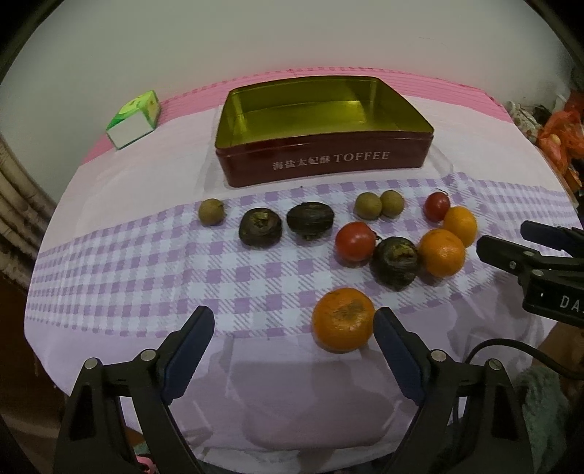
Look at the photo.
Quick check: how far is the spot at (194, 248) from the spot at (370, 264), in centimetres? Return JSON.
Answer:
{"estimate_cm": 14.6}
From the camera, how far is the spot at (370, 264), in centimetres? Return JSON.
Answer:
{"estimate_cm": 16.0}
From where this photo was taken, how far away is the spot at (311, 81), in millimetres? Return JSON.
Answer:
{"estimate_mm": 270}
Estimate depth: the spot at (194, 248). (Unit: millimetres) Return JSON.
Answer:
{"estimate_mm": 184}
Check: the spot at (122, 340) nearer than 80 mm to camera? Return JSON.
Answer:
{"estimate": false}
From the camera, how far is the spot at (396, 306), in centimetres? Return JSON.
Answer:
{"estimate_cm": 14.8}
